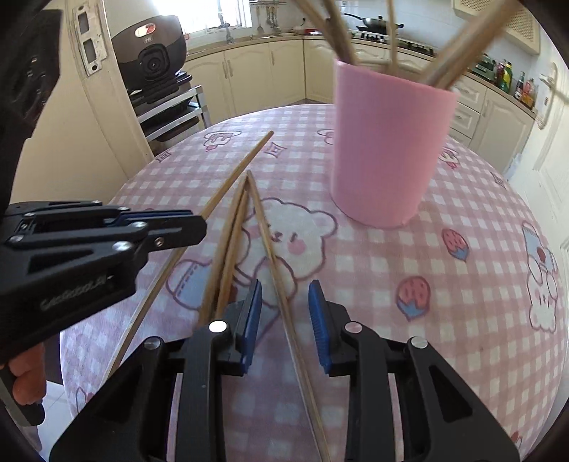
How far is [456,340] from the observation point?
9.5 cm

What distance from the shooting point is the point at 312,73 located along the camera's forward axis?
167.2 cm

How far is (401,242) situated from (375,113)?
3.68 inches

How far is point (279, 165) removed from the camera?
0.208 m

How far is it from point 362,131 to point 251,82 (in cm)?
175.4

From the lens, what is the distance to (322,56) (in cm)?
146.7

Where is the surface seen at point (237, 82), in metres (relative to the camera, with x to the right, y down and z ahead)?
(-0.348, -1.116, 1.348)

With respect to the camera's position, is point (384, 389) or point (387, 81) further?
point (387, 81)

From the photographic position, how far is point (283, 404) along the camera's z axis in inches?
3.51

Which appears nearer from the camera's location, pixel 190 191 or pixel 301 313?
pixel 301 313

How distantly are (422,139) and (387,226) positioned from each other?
75 millimetres

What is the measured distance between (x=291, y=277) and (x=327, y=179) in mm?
98

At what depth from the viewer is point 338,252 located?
14.4 cm

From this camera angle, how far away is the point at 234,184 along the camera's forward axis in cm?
19.6

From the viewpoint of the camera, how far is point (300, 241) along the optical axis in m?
0.152

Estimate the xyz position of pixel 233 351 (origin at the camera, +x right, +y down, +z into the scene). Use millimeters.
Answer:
(-17, 41, 66)

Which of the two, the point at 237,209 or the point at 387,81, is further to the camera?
the point at 237,209

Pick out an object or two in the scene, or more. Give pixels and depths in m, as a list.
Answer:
- rack (172, 105): 0.634 m
